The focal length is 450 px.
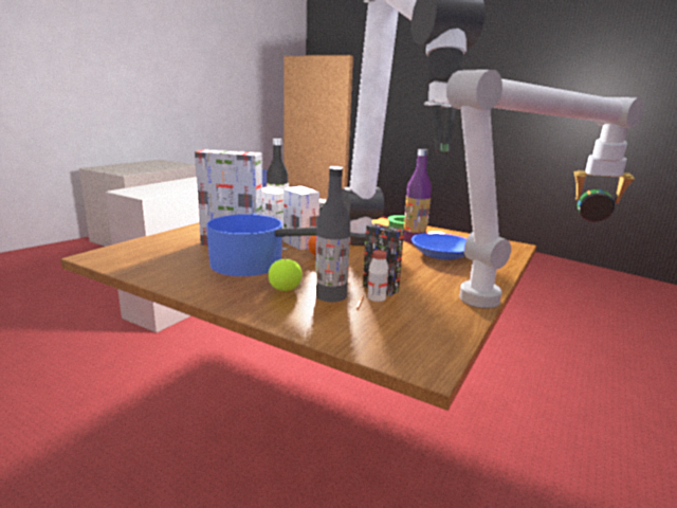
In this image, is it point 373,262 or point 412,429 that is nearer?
point 373,262

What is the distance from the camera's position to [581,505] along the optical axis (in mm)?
1411

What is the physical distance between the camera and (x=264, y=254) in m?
1.160

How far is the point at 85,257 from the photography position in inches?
48.74

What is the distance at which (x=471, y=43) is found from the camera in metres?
0.971

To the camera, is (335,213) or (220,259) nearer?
(335,213)

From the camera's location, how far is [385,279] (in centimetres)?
103.4

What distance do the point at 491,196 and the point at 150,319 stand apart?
193.1 centimetres

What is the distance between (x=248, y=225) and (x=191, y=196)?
3.813ft

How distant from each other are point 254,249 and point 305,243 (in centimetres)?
26.3

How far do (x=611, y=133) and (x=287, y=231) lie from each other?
2.770ft

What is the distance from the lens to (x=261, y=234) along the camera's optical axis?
3.722 feet

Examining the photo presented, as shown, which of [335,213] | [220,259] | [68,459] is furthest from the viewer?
[68,459]

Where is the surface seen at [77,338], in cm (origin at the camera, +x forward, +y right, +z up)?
(223.7, -130.2, -42.0)

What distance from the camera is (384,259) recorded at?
102.4 centimetres

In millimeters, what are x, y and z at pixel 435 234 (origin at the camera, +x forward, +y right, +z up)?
(1449, 313, 63)

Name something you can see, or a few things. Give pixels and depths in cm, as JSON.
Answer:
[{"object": "bowl", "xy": [440, 245], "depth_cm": 143.5}, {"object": "box", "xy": [226, 185], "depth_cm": 130.4}, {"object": "can", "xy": [596, 205], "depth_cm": 120.6}]

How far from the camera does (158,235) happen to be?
145.5cm
